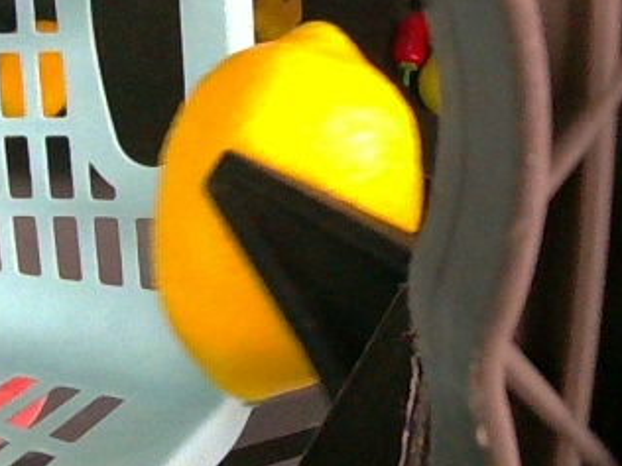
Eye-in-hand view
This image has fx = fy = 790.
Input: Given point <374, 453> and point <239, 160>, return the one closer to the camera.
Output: point <374, 453>
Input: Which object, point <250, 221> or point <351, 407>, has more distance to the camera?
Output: point <250, 221>
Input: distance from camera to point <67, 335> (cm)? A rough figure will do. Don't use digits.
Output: twenty-seven centimetres
